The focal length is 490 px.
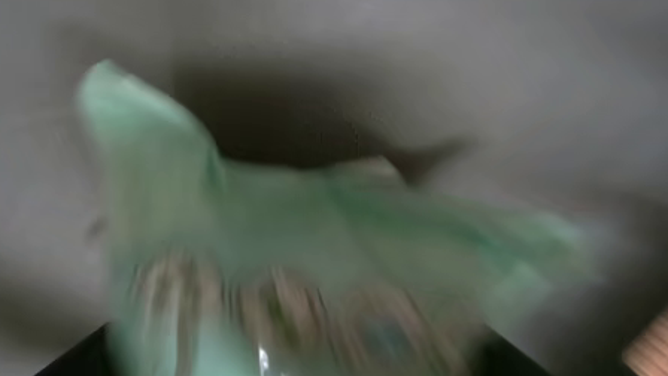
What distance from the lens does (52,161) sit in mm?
92

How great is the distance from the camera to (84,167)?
93mm

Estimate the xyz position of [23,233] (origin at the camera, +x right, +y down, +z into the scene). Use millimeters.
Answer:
(-66, 10, 97)

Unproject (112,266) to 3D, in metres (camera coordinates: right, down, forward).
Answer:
(-0.048, 0.017, 0.100)

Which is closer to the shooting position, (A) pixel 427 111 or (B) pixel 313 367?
(B) pixel 313 367

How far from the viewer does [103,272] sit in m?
0.10

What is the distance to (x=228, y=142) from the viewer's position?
0.325ft

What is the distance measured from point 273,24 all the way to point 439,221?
0.186ft

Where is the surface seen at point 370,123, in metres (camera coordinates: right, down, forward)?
(0.007, -0.014, 0.103)

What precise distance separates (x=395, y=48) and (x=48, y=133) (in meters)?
0.07

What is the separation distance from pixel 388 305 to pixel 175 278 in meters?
0.04

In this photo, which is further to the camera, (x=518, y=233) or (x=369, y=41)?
(x=518, y=233)

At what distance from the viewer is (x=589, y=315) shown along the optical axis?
119mm

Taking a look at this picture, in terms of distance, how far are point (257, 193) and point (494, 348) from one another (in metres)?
0.05

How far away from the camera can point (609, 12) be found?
0.10 meters

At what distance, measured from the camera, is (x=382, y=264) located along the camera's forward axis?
4.03 inches

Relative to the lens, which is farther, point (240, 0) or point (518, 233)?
point (518, 233)

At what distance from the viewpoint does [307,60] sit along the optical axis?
0.311 feet

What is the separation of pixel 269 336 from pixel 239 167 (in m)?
0.04

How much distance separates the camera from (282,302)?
87mm

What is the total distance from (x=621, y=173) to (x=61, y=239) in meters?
0.12
